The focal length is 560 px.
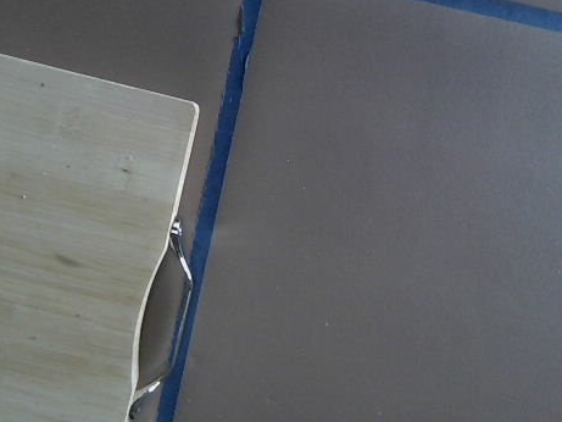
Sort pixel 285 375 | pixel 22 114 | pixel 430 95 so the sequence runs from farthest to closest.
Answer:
pixel 285 375, pixel 430 95, pixel 22 114

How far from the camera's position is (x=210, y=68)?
30.6 cm

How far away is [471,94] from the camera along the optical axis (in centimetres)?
31.5

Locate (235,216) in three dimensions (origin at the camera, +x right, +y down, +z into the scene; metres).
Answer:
(-0.026, 0.003, 0.319)

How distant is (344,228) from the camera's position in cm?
32.3

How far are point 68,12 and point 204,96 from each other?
3.39 inches

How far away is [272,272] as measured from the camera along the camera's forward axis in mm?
325

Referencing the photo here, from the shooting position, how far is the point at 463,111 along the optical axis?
1.037ft

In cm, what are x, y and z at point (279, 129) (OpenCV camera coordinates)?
(-0.1, -4.5, 31.3)

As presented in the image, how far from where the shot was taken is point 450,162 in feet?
1.051

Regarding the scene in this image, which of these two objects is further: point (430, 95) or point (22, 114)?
point (430, 95)

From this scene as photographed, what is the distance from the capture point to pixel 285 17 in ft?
0.996

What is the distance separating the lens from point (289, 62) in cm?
30.8

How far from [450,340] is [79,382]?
0.212 m

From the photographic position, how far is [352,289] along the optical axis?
32.9 centimetres

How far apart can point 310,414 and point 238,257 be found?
102 millimetres

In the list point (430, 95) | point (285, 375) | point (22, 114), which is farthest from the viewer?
point (285, 375)

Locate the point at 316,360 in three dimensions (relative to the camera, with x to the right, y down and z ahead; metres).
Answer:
(0.020, 0.087, 0.334)

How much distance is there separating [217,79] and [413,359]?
0.646ft

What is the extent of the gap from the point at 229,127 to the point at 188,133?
0.025 m

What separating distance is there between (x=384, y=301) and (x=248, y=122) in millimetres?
130

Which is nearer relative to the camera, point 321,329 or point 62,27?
point 62,27

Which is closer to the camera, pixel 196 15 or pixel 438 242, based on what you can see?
pixel 196 15
